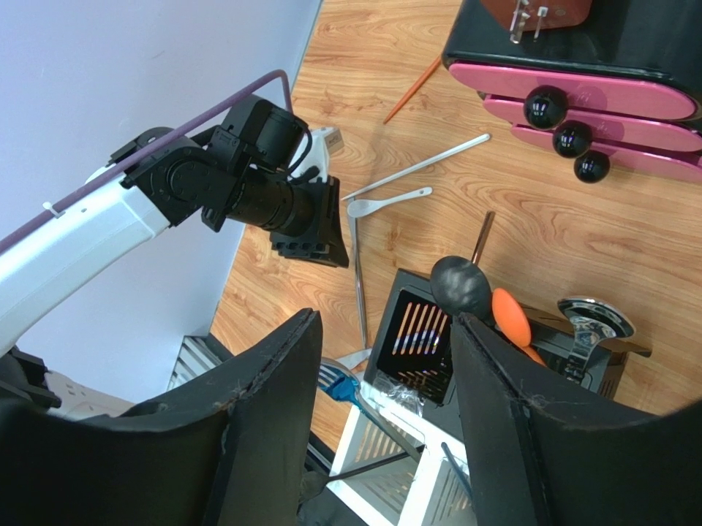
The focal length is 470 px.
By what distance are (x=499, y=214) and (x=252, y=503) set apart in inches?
18.46

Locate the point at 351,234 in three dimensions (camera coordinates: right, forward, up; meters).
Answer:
(0.002, 0.653, 0.040)

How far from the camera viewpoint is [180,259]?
0.857 meters

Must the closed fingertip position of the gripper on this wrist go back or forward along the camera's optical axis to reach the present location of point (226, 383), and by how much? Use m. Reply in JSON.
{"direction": "back", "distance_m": 0.062}

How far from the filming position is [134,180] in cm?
40.1

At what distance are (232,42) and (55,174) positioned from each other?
0.336 metres

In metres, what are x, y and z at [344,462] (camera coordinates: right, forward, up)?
(-0.005, 0.434, -0.184)

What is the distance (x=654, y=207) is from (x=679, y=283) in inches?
2.78

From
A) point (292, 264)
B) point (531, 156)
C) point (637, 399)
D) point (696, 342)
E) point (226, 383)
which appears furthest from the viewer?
point (292, 264)

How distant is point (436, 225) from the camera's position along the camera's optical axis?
0.559 meters

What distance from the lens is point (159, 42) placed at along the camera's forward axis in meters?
0.719

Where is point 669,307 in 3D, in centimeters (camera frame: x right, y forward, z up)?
(27.1, 37.9, -3.8)

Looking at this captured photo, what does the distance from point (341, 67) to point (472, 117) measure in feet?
0.879

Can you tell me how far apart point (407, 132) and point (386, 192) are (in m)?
0.082

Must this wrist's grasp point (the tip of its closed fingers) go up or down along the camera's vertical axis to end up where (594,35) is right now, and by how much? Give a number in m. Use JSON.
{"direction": "up", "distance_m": 0.155}

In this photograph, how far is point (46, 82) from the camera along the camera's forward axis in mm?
660

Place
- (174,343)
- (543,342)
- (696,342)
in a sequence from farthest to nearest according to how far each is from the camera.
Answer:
(174,343)
(696,342)
(543,342)

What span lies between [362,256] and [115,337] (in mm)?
486

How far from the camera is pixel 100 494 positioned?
1.78 inches

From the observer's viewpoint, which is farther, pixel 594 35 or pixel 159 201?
pixel 159 201

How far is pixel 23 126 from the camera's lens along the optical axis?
0.663 meters

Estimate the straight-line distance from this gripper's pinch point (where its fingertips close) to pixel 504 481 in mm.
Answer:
77

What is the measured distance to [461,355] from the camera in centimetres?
12.1

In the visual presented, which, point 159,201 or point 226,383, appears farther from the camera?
point 159,201

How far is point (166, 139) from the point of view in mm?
416

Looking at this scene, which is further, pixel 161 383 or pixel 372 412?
pixel 161 383

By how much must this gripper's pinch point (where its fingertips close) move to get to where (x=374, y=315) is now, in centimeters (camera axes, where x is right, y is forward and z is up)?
(2.1, 45.5, -5.1)
